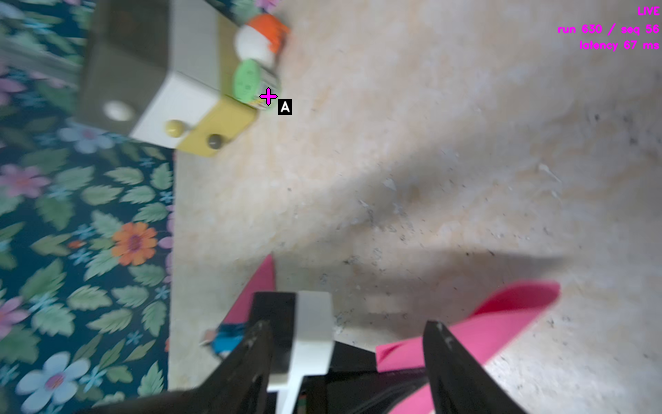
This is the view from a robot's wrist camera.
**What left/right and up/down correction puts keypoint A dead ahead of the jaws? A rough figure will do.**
left: 13 cm, then up: 6 cm

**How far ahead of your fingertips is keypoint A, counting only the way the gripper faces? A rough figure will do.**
approx. 38 cm

